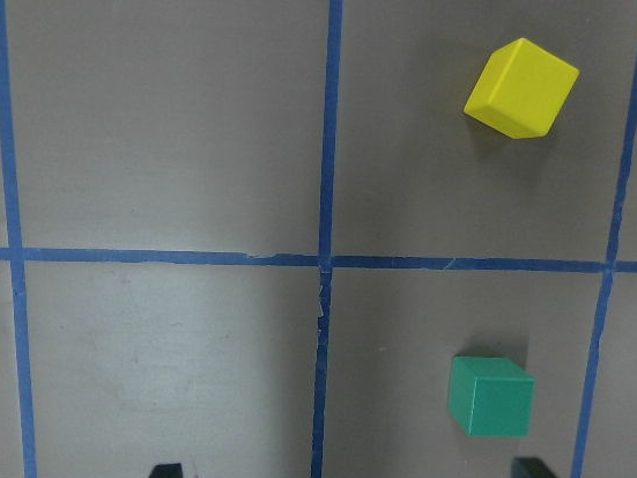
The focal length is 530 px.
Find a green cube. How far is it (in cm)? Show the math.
Pixel: (491, 392)
Edge pixels: (449, 395), (532, 398)
Apparent size = √((532 − 449)² + (398 − 395)²) = 83 px
Physical size ≈ 6.7 cm
Distance = focal length × physical size / apparent size = 530 × 6.7 / 83 = 42.8 cm
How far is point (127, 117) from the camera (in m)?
0.40
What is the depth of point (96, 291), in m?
0.42
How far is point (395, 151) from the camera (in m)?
0.42
